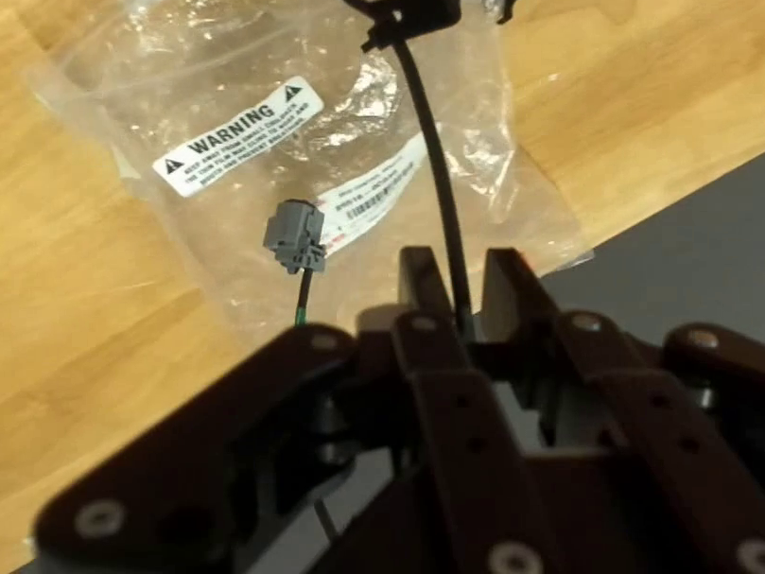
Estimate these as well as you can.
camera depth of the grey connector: 39.2 centimetres
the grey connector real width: 3.3 centimetres
